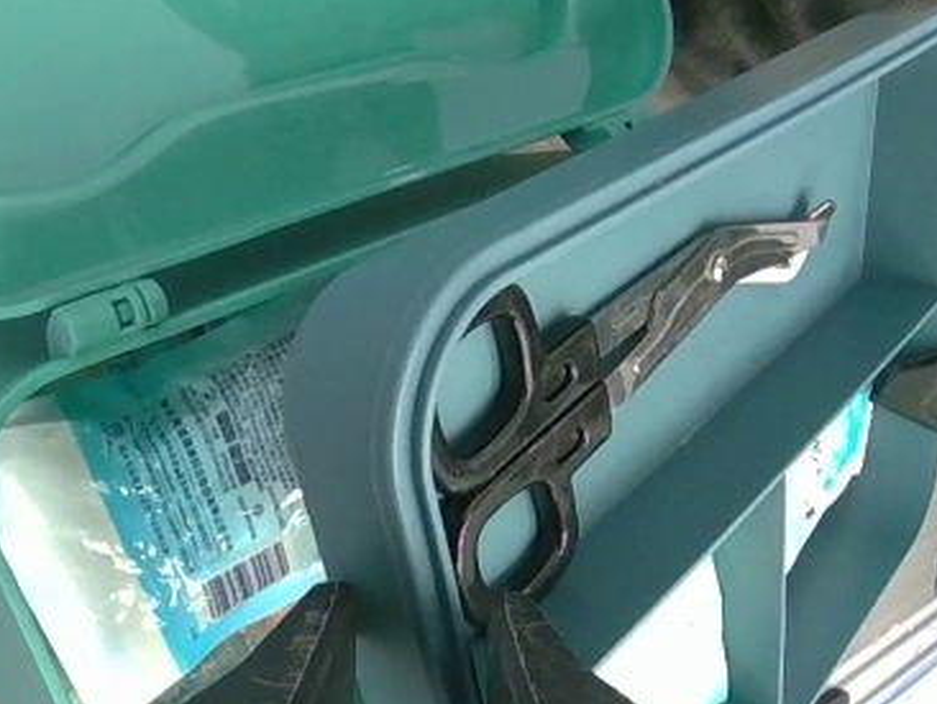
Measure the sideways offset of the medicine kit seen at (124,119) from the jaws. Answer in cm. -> 6.1 cm to the left
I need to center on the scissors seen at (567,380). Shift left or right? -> right
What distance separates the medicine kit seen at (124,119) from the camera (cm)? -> 20.9 cm
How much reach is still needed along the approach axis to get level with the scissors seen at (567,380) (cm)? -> 4.2 cm
